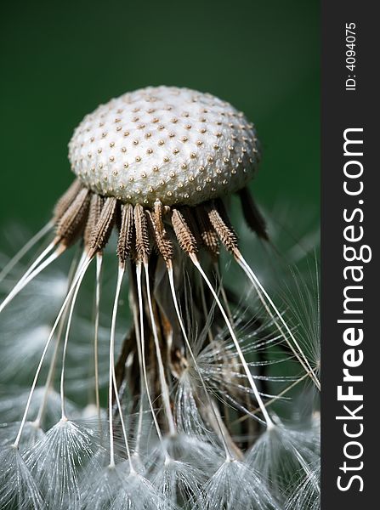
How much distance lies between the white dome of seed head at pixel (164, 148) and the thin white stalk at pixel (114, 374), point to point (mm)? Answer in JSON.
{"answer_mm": 14}
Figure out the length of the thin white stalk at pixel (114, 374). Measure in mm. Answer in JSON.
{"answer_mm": 13}
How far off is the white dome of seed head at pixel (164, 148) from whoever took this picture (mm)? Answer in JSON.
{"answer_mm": 89}
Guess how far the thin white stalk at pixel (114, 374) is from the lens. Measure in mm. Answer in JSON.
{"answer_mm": 91}
